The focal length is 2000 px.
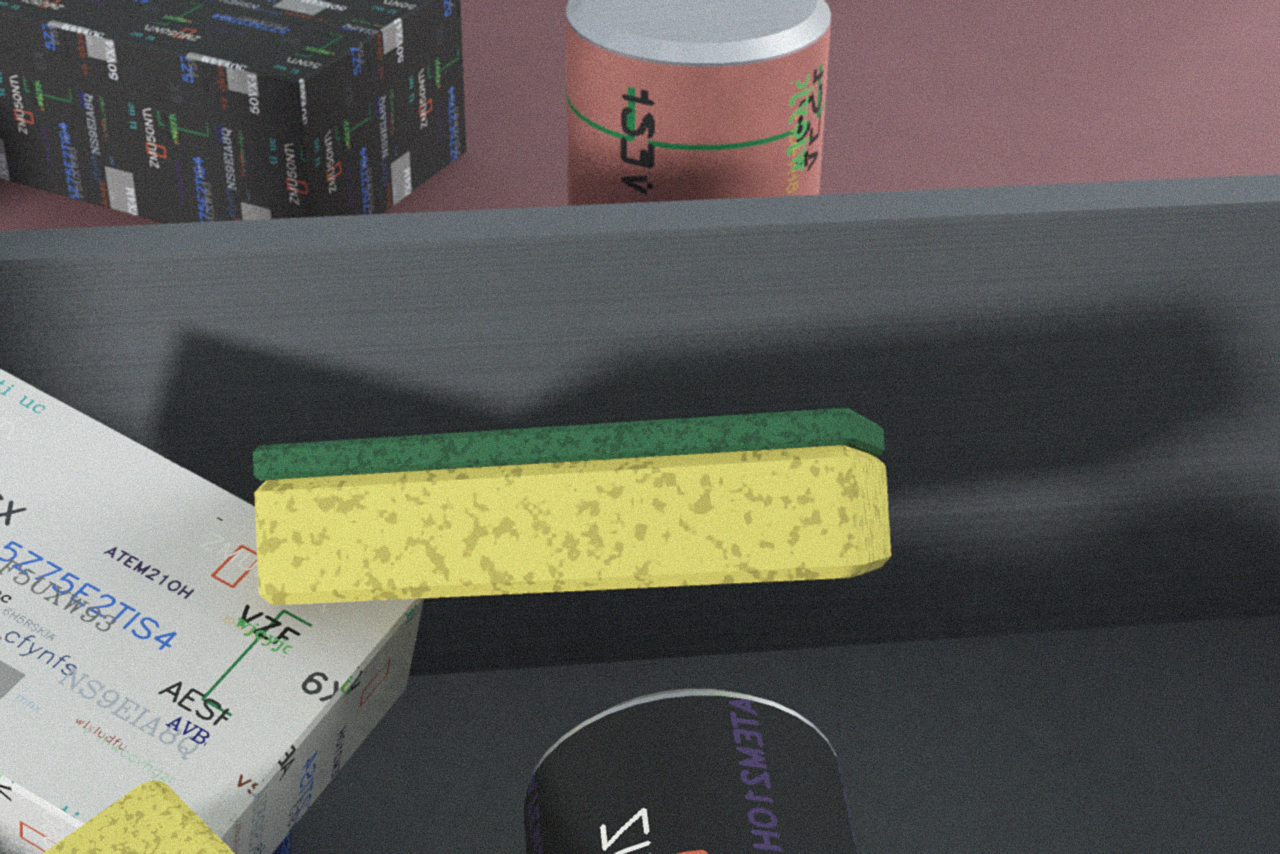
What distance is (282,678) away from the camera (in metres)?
0.338

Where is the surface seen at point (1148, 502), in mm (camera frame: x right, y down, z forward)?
(121, 18, 475)

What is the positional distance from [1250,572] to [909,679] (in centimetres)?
9.0

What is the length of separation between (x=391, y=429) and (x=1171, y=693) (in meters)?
0.195

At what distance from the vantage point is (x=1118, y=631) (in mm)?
494

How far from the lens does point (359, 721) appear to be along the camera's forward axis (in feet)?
1.170

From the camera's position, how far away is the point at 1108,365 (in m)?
0.452

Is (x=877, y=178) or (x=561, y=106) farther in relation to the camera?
(x=561, y=106)

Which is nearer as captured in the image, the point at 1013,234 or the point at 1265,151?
the point at 1013,234

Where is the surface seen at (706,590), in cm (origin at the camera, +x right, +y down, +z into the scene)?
(1.6, 3.9, 47.4)

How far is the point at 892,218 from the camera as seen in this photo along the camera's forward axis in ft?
1.392

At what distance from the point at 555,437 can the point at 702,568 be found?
0.033 meters

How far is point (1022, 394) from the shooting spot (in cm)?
45.3

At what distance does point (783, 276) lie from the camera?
0.429 meters

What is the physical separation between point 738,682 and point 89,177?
1.072 ft

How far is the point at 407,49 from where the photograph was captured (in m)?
0.668

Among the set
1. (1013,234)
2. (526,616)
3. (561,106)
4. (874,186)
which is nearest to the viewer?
(1013,234)

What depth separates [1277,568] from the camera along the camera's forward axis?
1.613 feet

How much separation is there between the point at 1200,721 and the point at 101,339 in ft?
0.865

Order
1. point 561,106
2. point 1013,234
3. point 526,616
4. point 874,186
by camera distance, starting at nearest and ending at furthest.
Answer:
point 1013,234
point 526,616
point 874,186
point 561,106

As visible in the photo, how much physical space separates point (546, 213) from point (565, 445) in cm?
10.5

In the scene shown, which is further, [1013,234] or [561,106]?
[561,106]

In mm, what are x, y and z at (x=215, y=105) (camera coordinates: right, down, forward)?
(-135, -103, 637)
